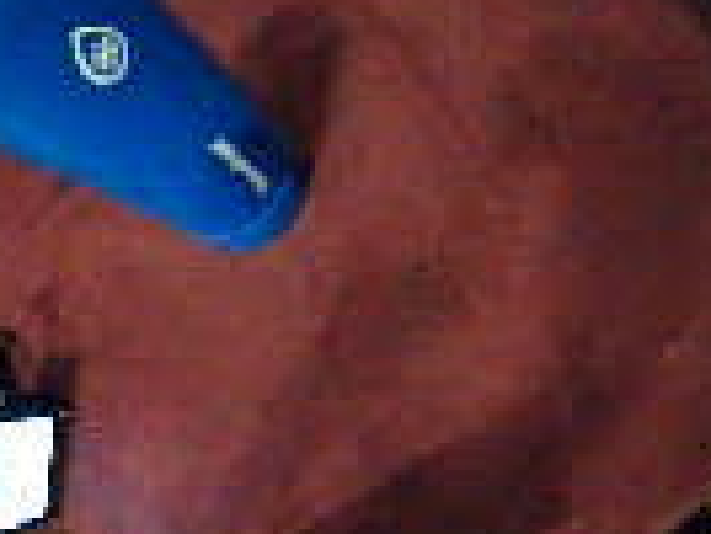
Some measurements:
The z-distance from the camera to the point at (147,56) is 5 in.
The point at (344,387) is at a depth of 11 in.
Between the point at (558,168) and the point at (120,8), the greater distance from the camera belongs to the point at (558,168).
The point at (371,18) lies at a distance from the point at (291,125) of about 4 in.
